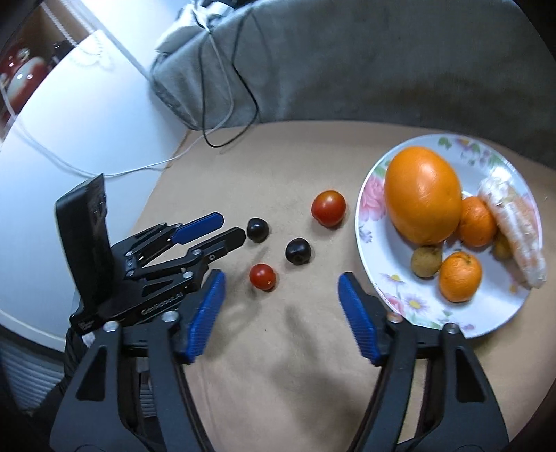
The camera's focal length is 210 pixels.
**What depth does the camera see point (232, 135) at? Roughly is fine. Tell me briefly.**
It's 0.36 m away.

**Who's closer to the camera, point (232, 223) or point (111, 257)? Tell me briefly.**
The closer one is point (111, 257).

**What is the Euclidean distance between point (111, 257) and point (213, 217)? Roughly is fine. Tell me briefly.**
Roughly 0.11 m.

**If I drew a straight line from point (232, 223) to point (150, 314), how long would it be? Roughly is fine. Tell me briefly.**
About 0.16 m.

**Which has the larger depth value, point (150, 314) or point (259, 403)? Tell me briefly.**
Farther: point (259, 403)

